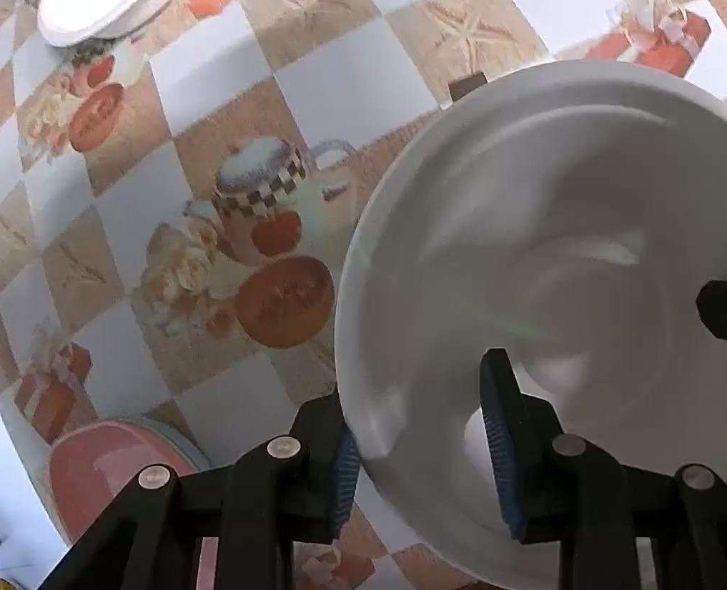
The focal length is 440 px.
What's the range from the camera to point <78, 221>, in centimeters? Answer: Roughly 23.6 centimeters
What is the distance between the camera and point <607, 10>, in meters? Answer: Roughly 0.179 meters
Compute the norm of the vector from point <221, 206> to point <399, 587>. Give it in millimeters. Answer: Roughly 230 millimeters
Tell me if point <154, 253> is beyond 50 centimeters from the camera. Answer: No
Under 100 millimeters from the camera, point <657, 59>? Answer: No
